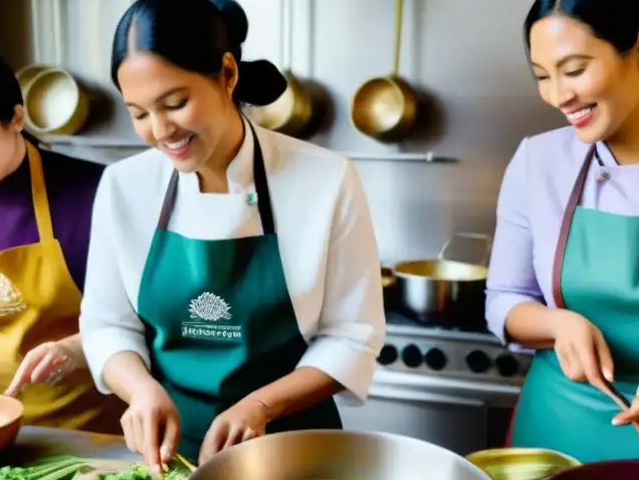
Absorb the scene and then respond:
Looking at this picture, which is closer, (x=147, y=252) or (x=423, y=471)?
(x=423, y=471)

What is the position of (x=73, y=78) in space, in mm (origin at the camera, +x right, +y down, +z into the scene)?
(-950, -623, 3506)

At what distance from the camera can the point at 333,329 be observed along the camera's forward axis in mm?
1635

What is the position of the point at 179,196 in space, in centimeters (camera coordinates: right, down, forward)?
(-25, -8, 165)

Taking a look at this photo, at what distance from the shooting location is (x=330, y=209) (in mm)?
1600

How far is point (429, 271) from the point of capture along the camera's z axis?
3.06 m

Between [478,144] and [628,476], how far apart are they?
76.3 inches

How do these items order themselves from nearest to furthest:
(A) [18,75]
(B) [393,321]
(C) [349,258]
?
(C) [349,258], (B) [393,321], (A) [18,75]

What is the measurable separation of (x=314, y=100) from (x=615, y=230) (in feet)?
5.65

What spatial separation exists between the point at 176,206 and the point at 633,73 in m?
0.82

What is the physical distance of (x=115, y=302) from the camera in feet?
5.41

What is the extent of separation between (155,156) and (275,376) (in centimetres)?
46

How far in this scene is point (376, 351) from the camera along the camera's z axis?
1.63 metres

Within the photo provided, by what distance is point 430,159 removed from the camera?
3.12 metres

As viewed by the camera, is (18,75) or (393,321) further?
(18,75)

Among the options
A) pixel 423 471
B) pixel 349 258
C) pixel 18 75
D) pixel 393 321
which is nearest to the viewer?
pixel 423 471

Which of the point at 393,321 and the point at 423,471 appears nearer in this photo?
the point at 423,471

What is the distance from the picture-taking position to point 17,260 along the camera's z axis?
188cm

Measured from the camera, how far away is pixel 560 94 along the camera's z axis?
155 centimetres

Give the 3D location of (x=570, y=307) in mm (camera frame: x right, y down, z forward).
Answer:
(481, 131, 1774)

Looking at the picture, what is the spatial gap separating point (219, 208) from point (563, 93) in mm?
614

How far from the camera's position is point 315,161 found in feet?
5.42

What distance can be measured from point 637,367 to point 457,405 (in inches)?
43.1
